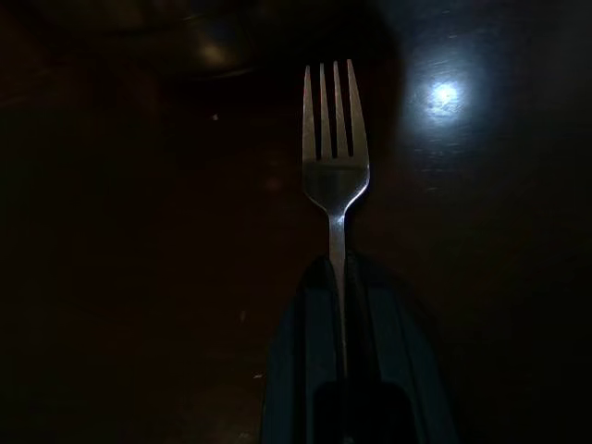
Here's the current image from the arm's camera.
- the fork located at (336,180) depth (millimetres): 120
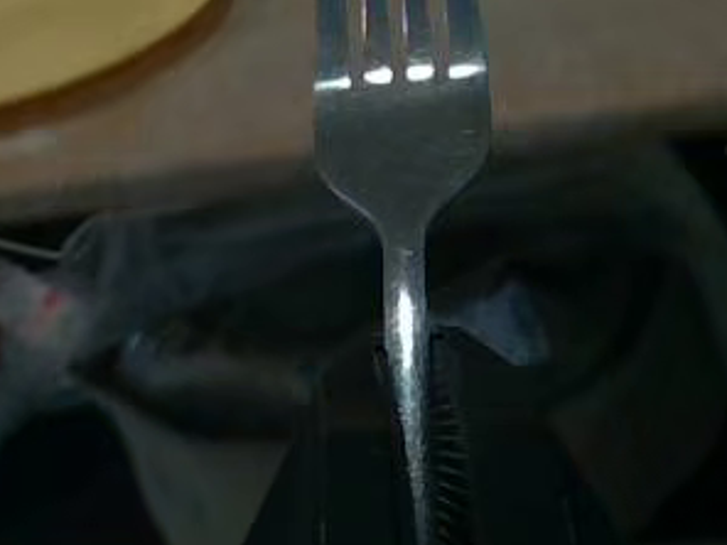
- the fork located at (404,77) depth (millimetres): 121
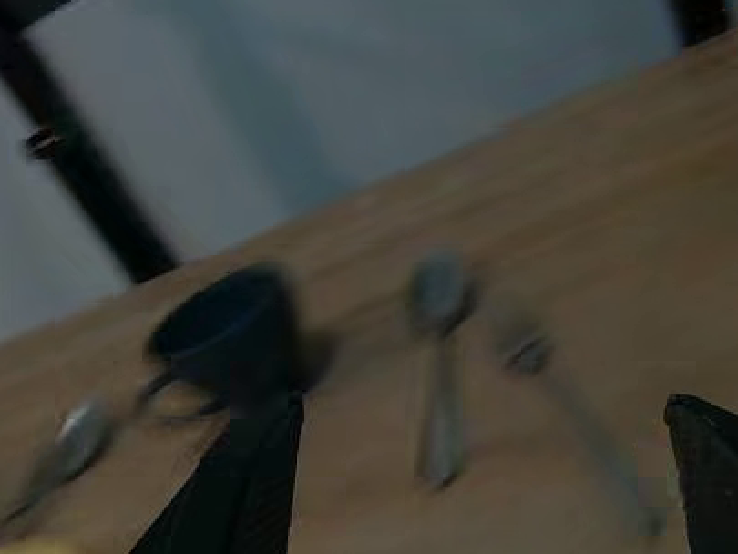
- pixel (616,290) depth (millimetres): 336
